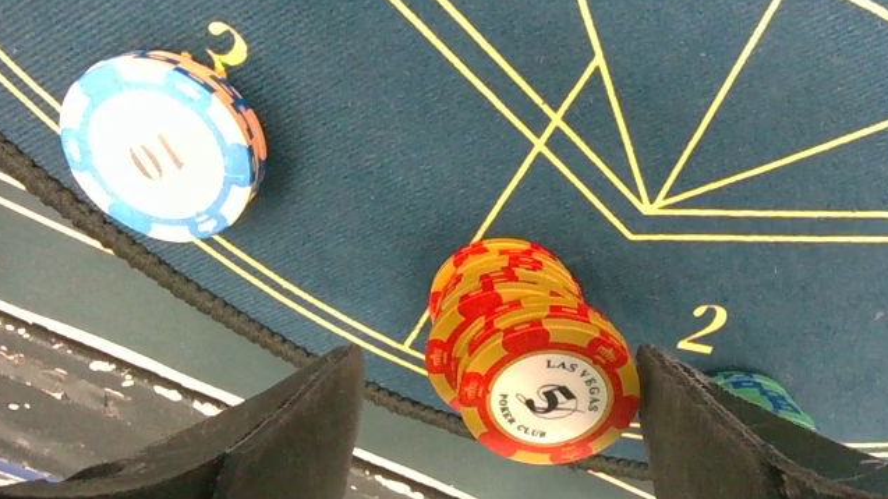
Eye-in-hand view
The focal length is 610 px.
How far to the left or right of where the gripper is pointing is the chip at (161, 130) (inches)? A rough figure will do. left 3 in
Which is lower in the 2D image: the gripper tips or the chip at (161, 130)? the gripper tips
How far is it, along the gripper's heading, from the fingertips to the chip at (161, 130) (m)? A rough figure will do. 0.03 m
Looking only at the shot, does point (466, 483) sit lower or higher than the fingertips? lower
